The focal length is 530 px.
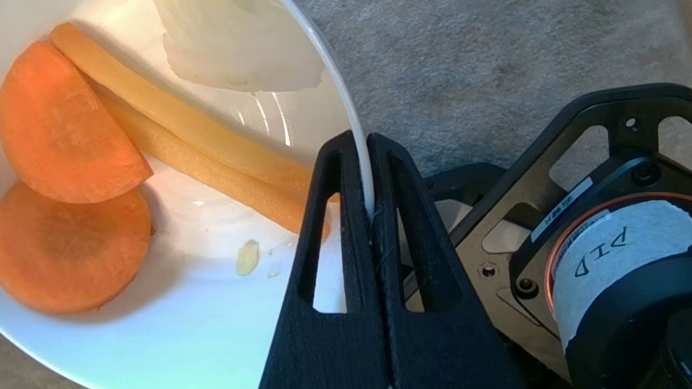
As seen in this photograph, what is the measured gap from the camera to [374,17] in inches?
29.18

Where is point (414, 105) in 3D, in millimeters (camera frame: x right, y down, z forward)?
(103, -134, 786)

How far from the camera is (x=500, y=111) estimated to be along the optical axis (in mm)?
774

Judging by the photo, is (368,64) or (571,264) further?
(368,64)

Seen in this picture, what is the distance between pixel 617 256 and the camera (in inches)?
8.36

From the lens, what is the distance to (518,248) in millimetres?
283

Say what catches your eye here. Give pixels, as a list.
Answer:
- scraps [67, 173]

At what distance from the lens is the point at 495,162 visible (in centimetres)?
79.1

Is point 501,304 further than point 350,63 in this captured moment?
No

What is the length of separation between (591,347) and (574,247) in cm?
5.1

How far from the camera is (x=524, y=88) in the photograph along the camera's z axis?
29.86 inches

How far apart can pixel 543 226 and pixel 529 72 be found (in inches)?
21.44

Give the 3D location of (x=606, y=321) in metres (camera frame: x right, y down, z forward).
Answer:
(0.095, 0.046, 0.197)

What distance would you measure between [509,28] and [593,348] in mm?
617

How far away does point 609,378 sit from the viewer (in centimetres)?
20.3

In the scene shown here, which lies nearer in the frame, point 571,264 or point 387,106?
point 571,264

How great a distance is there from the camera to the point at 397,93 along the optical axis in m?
0.782

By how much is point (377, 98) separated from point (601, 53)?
317 millimetres
